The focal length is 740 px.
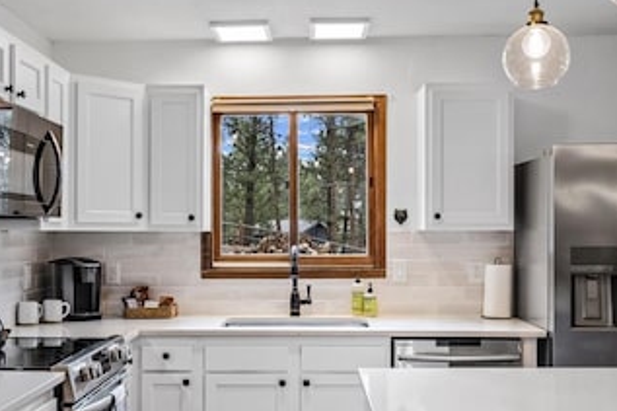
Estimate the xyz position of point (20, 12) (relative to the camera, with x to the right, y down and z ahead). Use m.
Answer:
(-1.47, -0.98, 3.76)

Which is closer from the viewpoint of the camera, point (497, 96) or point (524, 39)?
point (524, 39)

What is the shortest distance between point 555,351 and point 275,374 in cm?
132

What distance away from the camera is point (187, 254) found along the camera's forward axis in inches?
168

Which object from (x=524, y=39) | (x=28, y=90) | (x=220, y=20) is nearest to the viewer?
(x=524, y=39)

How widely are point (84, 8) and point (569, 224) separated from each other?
2.56 meters

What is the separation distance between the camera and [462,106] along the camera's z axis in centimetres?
395

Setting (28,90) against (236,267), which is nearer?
(28,90)

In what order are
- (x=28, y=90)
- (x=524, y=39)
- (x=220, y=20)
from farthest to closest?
(x=220, y=20) > (x=28, y=90) > (x=524, y=39)

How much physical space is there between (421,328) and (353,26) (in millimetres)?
1592

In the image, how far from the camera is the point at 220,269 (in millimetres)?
4269

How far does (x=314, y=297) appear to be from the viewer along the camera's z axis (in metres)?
4.24

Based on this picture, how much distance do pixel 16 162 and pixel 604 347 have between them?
2.66 metres

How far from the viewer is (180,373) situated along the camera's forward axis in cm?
356

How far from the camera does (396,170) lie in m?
4.26

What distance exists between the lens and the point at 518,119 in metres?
4.23

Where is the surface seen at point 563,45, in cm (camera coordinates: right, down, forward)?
(77, -48, 227)

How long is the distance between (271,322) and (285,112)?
4.03ft

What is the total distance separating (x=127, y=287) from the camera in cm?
425

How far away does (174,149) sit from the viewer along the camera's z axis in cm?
399

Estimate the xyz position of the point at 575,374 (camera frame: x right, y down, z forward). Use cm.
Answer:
(89, 56, 246)

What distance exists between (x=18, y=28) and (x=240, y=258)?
1.73 metres
